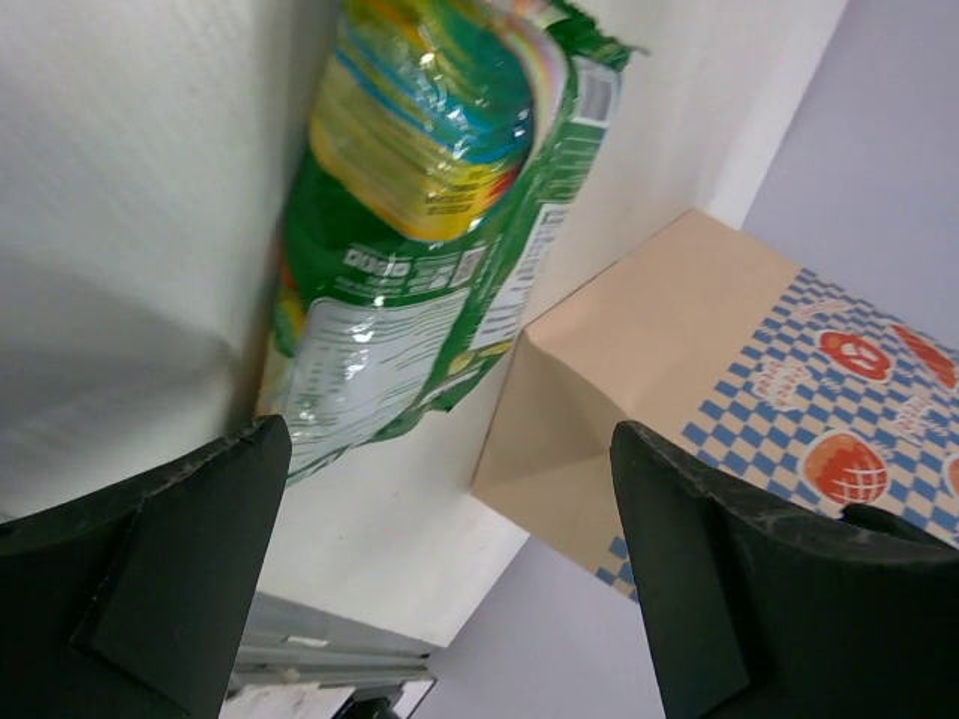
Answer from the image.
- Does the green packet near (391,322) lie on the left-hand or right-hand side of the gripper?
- Left
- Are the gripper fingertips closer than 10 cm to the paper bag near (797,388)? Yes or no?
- No
